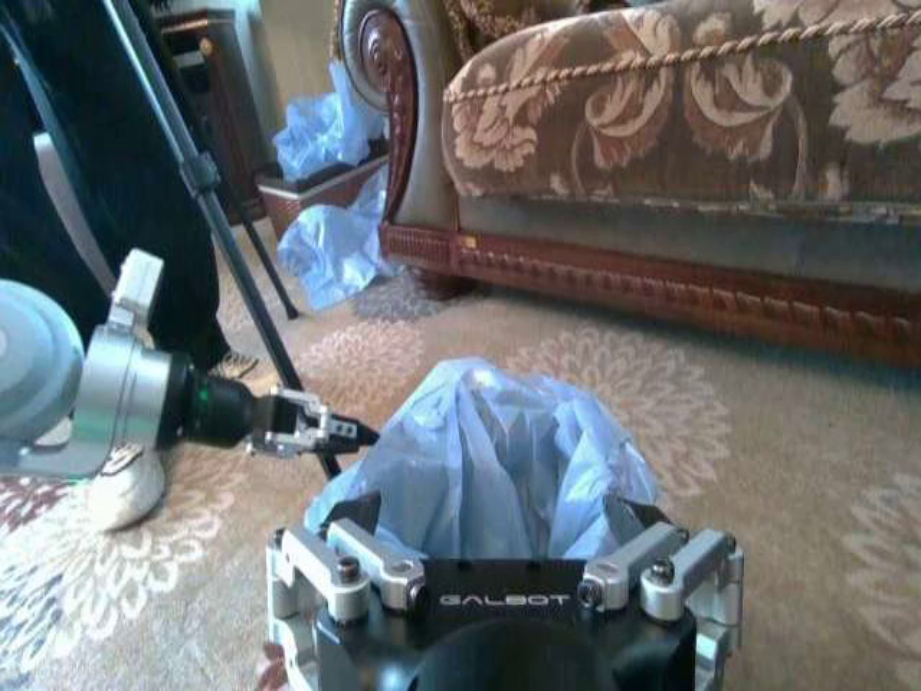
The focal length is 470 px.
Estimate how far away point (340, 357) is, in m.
1.138
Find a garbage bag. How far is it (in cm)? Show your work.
Pixel: (331, 248)
Edge pixels: (328, 206), (370, 281)
Size in pixels = sqrt((370 - 328)**2 + (281 - 206)**2) = 86 px
Real size ~ 26.5 cm
Depth = focal length * real size / size in pixels = 470 * 26.5 / 86 = 144.8 cm
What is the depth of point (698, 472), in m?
0.712
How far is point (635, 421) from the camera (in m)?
0.814
